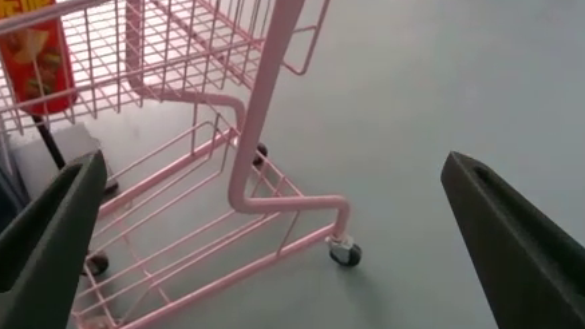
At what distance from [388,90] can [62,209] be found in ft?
4.83

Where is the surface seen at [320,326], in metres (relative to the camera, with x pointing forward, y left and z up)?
(0.930, -0.057, -0.345)

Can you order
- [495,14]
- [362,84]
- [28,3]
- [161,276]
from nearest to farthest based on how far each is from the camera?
[28,3] → [161,276] → [362,84] → [495,14]

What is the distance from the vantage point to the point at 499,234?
91mm

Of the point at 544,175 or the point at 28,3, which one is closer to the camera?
the point at 28,3

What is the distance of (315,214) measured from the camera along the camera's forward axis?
1.11 m

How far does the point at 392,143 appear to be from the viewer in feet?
4.34

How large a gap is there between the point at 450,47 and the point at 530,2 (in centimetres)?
55.0

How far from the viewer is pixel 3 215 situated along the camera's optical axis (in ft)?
2.94

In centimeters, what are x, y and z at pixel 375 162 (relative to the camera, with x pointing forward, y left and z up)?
(126.6, -22.6, 0.2)

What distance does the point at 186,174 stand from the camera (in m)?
1.14

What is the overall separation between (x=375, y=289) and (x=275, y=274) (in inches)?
8.86

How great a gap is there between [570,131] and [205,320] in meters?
1.22

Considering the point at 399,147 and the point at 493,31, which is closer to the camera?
the point at 399,147

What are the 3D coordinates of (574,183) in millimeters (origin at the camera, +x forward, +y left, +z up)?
(1287, -752, -55)

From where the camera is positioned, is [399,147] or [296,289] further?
[399,147]

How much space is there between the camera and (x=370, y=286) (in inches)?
39.55

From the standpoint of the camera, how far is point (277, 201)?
2.399 feet

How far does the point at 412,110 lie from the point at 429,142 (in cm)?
14.0

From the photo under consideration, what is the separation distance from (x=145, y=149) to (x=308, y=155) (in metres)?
0.47

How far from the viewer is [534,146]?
137.8cm

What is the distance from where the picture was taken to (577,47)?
69.31 inches

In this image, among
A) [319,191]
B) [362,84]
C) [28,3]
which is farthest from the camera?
[362,84]
